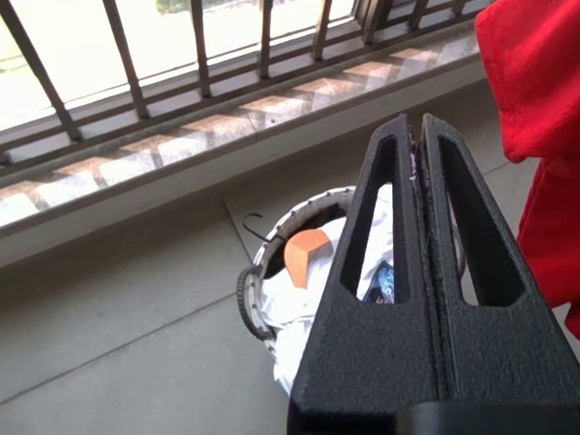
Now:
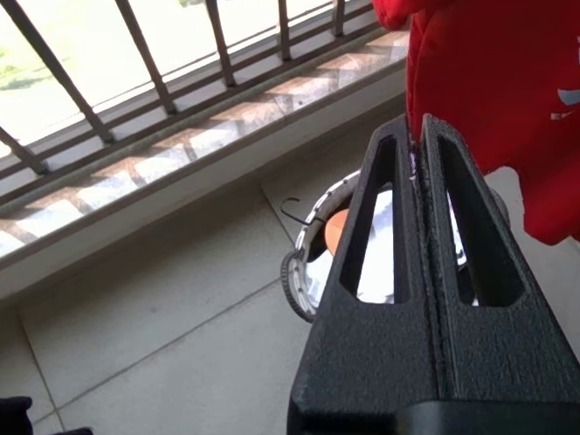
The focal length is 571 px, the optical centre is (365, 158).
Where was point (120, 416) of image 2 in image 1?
[52, 421]
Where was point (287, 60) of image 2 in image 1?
[265, 78]
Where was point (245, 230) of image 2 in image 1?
[203, 242]
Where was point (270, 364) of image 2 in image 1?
[214, 380]
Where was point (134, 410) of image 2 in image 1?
[67, 416]
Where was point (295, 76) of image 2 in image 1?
[271, 94]
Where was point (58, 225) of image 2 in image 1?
[12, 219]
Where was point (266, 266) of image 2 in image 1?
[221, 280]
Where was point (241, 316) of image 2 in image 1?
[190, 329]
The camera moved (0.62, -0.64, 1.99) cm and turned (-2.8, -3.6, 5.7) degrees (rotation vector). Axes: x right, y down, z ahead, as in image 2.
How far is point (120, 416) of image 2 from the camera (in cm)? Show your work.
In image 1: (52, 421)
Lens distortion: small
With the camera's turn undone = (52, 421) rotated by (2.8, 3.6, -5.7) degrees = (128, 407)
Parallax in y = 407 - 416 = -9 px, too small to triangulate
Depth ≈ 121.1 cm
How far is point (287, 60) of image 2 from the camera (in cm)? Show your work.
In image 1: (265, 78)
Lens distortion: small
With the camera's turn undone = (265, 78) rotated by (2.8, 3.6, -5.7) degrees = (292, 59)
Parallax in x = 292 - 287 = 5 px, too small to triangulate
Depth ≈ 131.1 cm
